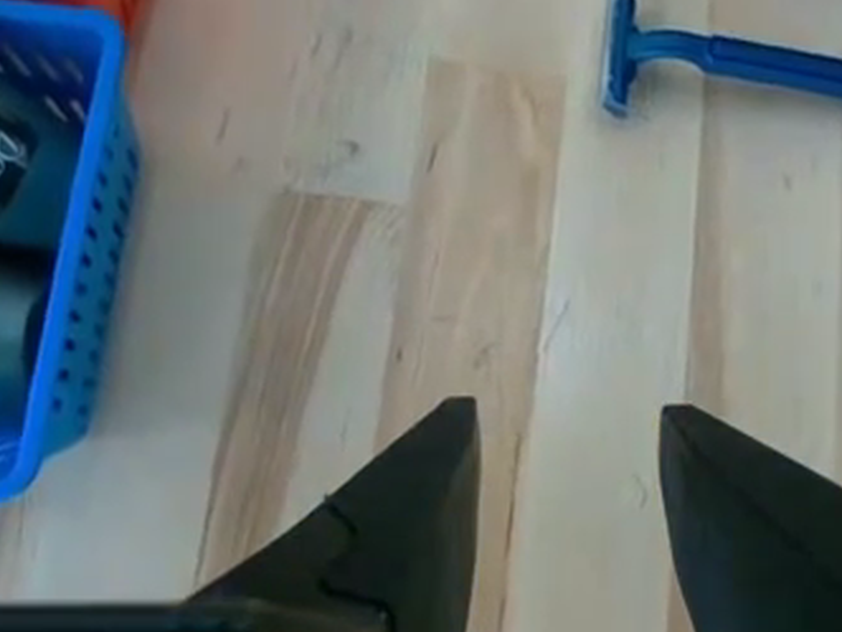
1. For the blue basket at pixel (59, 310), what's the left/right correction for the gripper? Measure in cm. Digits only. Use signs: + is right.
-10.7
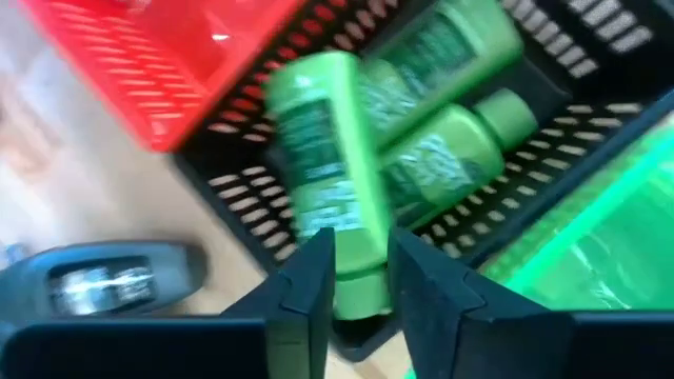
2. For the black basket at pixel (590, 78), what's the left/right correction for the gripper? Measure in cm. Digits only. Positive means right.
9.2
